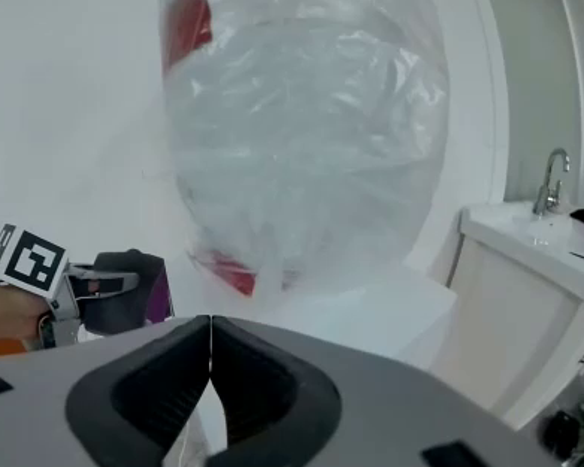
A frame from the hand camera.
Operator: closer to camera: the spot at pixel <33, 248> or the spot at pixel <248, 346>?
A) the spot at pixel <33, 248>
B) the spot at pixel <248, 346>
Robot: B) the spot at pixel <248, 346>
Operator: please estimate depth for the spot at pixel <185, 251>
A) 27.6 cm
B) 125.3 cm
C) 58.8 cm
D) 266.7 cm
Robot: C) 58.8 cm
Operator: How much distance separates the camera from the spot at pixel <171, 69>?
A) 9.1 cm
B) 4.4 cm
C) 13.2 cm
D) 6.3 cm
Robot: C) 13.2 cm
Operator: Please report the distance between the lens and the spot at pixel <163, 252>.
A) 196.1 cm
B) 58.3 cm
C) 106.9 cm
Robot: B) 58.3 cm
